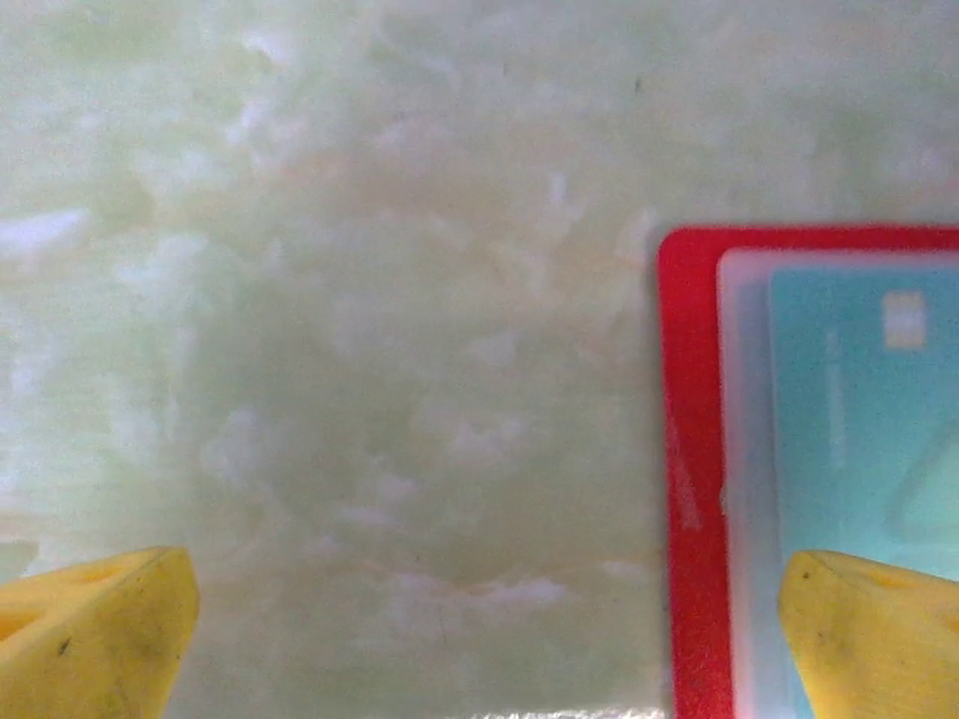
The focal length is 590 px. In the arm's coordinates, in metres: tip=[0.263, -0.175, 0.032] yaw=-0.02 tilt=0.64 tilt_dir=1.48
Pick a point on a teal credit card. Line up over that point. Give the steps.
Teal credit card: at (863, 337)
Where the gripper would land: (481, 523)
Offset right in the picture ≈ 0.075 m
Offset up in the picture ≈ 0.038 m
Picture right, in the arm's axes = (cos(yaw), sin(yaw)) = (cos(-0.02), sin(-0.02)) = (1.000, -0.020)
Picture up, in the arm's axes = (-sin(yaw), cos(yaw)) = (0.020, 1.000)
Move = offset right * picture right + offset up * picture up = 0.075 * (1.000, -0.020) + 0.038 * (0.020, 1.000) = (0.076, 0.036) m
Goal = tip + move = (0.263, -0.175) + (0.076, 0.036) = (0.339, -0.139) m
Length of the move = sqrt(0.076^2 + 0.036^2) = 0.084 m
Already lined up (within 0.02 m)? 0.084 >= 0.02, so no
